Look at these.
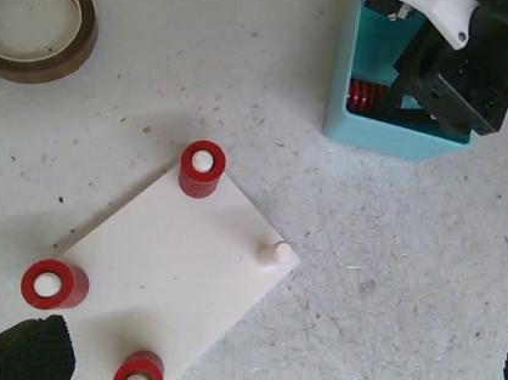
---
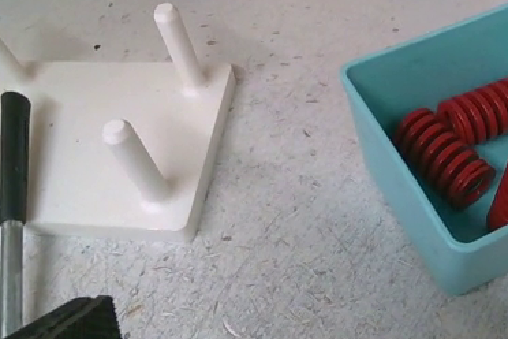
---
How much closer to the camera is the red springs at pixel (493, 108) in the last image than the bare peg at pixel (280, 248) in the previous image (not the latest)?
2.7 inches
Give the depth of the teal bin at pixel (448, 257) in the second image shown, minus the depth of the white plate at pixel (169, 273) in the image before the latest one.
-5.7 inches
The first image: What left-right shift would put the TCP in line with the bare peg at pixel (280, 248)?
0.4 inches to the left
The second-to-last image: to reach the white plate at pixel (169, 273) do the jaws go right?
No
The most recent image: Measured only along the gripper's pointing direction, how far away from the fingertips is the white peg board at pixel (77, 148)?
7.9 inches
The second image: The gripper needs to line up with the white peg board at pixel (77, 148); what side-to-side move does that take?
6.1 inches to the left
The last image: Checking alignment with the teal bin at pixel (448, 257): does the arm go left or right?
Right
